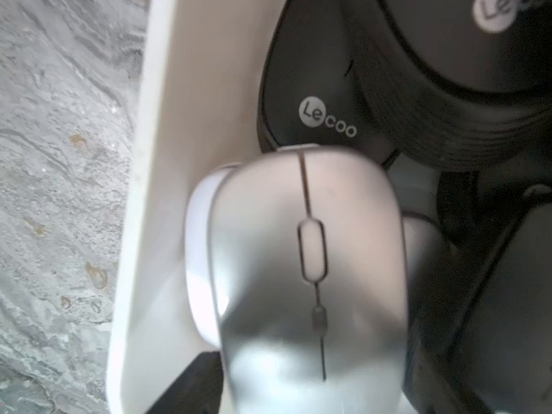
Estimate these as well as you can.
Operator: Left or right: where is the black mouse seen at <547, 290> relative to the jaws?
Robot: Right.
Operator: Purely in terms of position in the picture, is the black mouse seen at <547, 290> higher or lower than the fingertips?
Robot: Higher.
